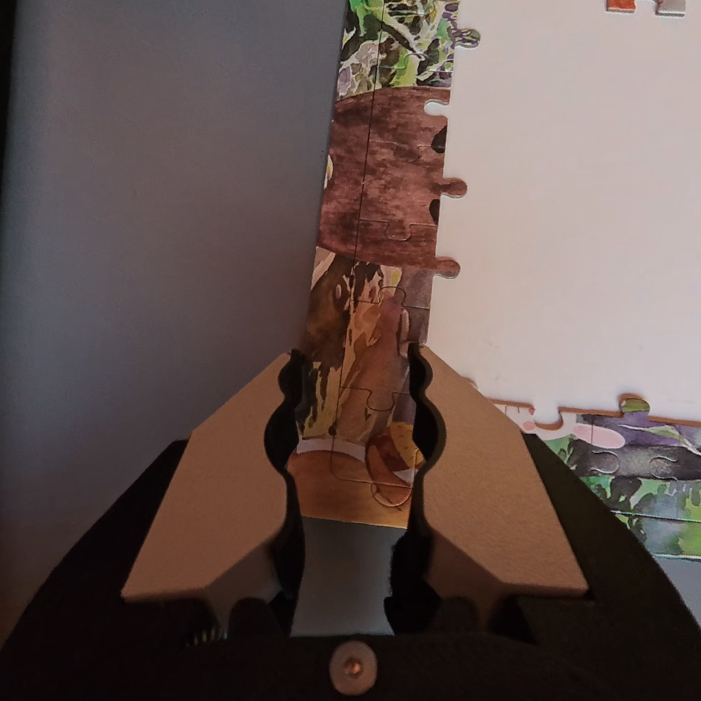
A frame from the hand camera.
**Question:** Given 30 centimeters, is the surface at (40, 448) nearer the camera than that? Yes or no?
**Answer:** yes

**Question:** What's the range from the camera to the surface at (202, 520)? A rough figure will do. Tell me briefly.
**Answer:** Depth: 7 centimeters.

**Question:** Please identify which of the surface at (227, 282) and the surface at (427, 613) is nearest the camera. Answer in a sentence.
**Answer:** The closer one is the surface at (427, 613).

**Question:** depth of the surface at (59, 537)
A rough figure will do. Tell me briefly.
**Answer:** Close to 14 centimeters.

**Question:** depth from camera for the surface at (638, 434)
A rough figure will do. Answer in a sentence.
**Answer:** It's roughly 14 centimeters from the lens.

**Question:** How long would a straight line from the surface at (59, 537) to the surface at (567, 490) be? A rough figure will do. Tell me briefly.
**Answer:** About 17 centimeters.

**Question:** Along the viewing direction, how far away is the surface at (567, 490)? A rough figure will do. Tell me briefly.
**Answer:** 8 centimeters.

